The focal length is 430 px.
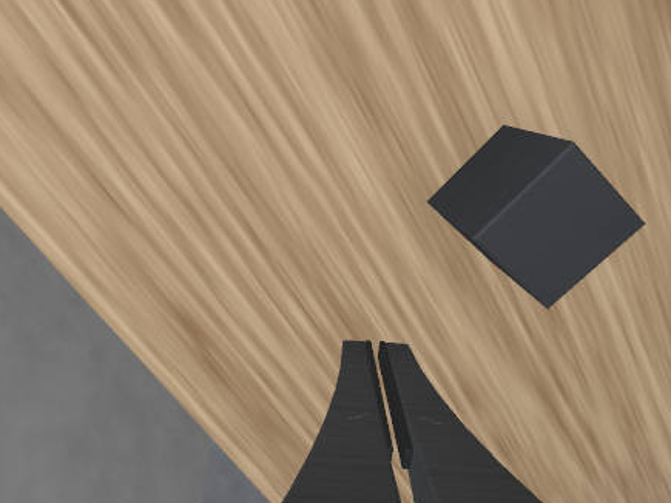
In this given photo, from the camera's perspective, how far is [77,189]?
154mm

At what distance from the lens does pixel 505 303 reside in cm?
20.7

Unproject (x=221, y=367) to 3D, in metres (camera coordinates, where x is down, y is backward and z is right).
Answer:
(0.052, -0.197, -0.052)

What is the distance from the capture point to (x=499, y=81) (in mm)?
165

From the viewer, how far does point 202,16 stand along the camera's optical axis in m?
0.138

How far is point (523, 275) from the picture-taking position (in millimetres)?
152

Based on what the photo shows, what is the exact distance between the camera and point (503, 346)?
217mm

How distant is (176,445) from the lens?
0.752m

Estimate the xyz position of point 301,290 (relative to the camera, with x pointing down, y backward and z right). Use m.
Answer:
(0.017, -0.188, -0.015)

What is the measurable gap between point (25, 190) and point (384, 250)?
14.4cm

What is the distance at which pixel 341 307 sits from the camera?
7.65 inches

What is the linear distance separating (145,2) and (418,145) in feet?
0.365

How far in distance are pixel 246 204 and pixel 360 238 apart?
49 mm

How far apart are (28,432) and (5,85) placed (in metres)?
0.517
